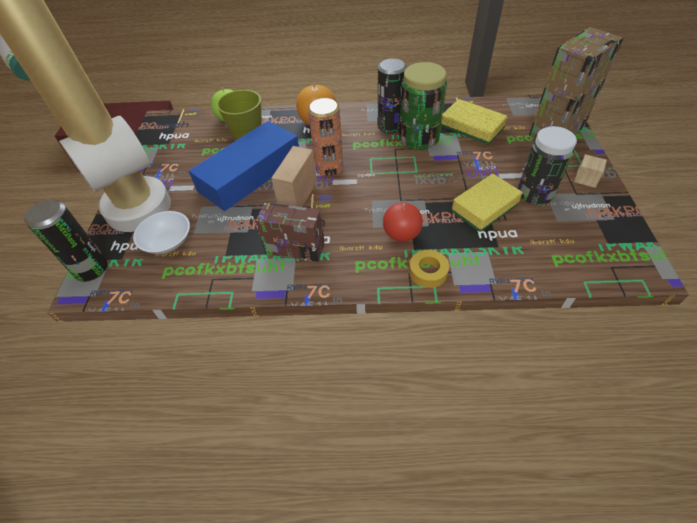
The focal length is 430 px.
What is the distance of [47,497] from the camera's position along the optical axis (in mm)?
1201

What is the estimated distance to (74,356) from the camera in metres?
1.47

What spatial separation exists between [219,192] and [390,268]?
0.32m

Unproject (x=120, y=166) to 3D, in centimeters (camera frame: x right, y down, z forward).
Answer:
(-35.1, -14.6, 67.1)

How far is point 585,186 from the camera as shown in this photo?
2.531ft

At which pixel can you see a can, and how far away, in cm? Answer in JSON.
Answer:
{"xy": [66, 240], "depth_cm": 61.7}

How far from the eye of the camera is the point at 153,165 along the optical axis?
2.834 ft

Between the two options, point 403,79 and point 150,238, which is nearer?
point 150,238

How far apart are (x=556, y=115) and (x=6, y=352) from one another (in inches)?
70.64

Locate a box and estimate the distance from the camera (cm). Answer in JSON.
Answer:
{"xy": [243, 165], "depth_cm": 77.1}

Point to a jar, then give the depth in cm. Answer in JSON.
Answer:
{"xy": [422, 105], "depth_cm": 77.3}

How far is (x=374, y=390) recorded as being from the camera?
4.418 ft

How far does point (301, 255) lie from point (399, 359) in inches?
32.50

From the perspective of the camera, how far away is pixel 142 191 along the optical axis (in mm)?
735

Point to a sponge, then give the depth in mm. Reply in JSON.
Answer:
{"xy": [486, 202], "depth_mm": 716}

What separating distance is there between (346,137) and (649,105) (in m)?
2.09

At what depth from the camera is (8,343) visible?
151.1 cm

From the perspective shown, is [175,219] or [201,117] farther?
[201,117]

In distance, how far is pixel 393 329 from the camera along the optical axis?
1.48m

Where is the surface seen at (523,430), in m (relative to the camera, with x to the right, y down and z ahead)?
(0.504, 0.486, 1.255)

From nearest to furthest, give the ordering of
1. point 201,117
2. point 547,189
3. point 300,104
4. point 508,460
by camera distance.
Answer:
point 547,189 → point 300,104 → point 201,117 → point 508,460
